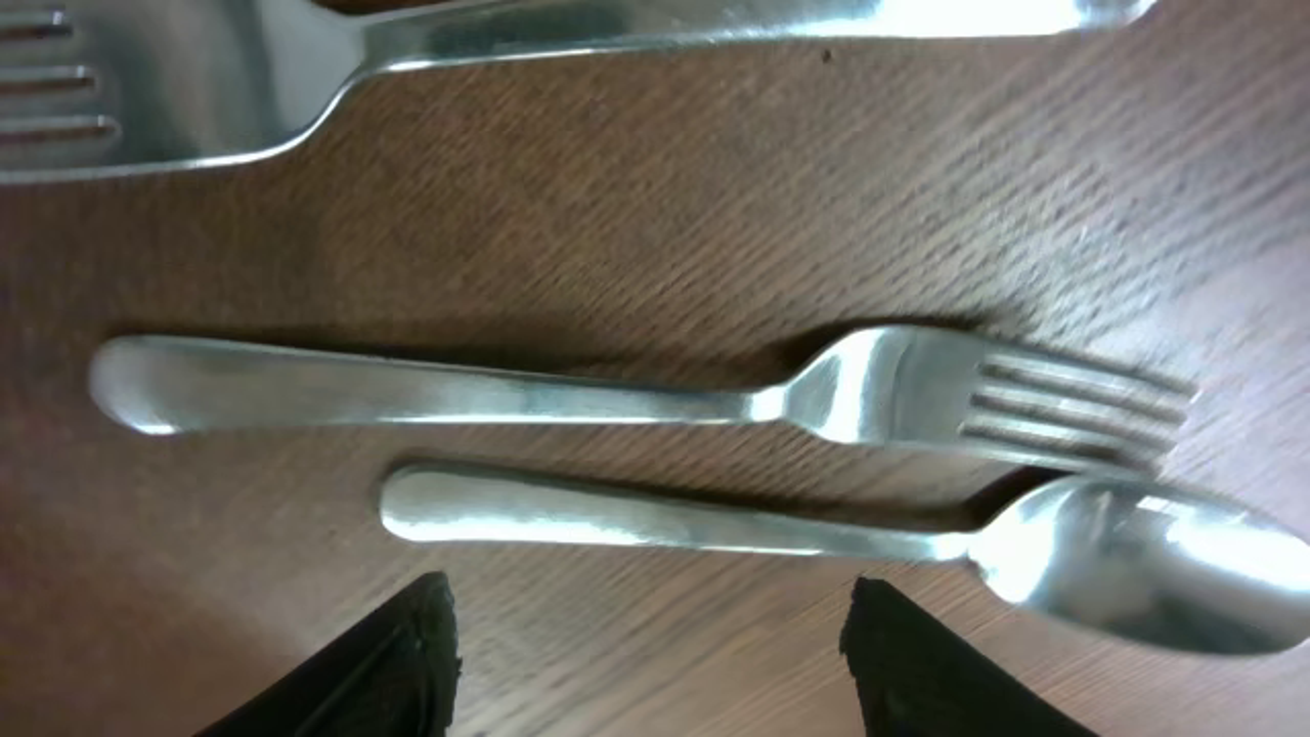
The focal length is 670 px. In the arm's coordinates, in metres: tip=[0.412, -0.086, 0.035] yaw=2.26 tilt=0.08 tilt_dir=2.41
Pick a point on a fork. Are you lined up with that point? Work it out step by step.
Fork: pixel (613, 389)
Where the gripper would land: (633, 452)
Offset right in the picture: about -0.004 m
Offset up in the picture: about 0.015 m
Picture right, in the arm's axes = (cos(yaw), sin(yaw)) = (cos(2.26), sin(2.26)) = (-0.636, 0.772)
Picture up, in the arm's axes = (-sin(yaw), cos(yaw)) = (-0.772, -0.636)
Move = offset right * picture right + offset up * picture up = -0.004 * (-0.636, 0.772) + 0.015 * (-0.772, -0.636) = (-0.009, -0.013) m
Target = tip + move = (0.412, -0.086) + (-0.009, -0.013) = (0.403, -0.099) m
Distance to move = sqrt((-0.009)^2 + (-0.013)^2) = 0.016 m
Lined up (within 0.02 m)? 0.016 < 0.02, so yes
